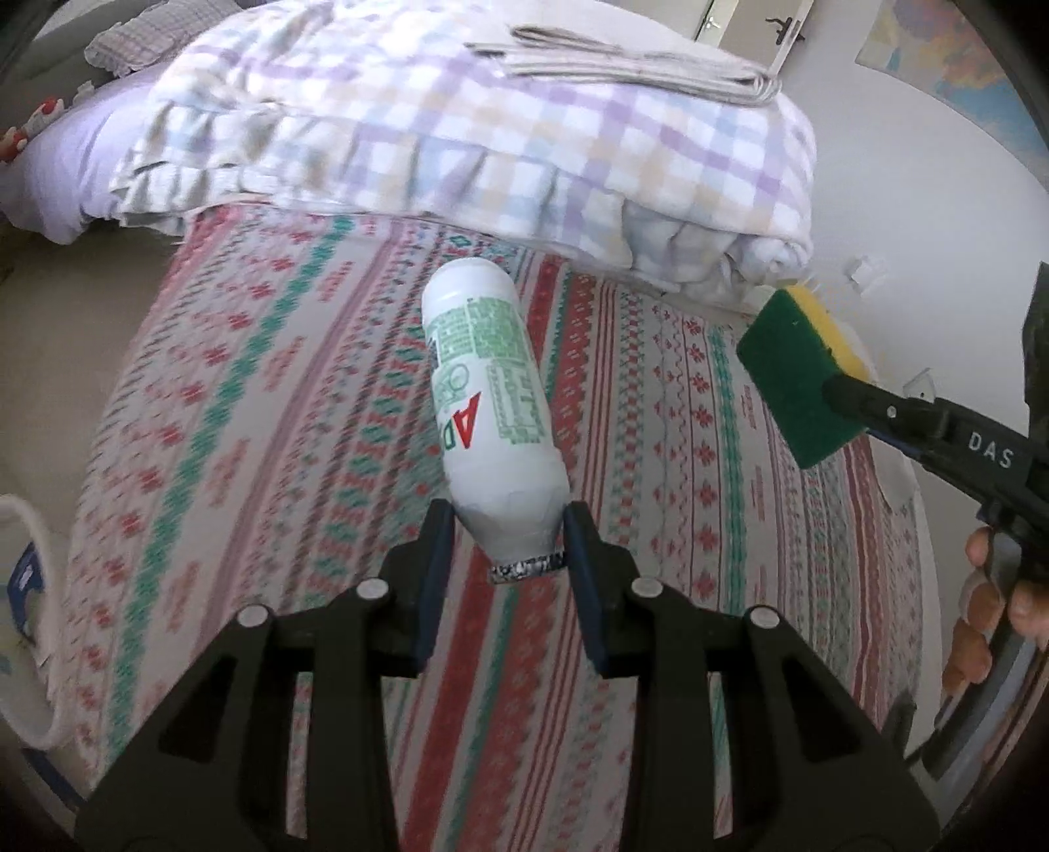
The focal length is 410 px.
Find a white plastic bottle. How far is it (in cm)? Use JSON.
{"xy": [489, 394], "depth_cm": 12.0}
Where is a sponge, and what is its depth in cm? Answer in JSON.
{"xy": [797, 377], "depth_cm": 17.0}
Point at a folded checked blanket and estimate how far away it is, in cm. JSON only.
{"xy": [473, 138], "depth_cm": 21.2}
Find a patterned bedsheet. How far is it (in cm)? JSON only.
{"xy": [276, 420], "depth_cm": 18.8}
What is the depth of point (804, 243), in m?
0.209
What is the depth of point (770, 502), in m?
0.232
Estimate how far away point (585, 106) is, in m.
0.200
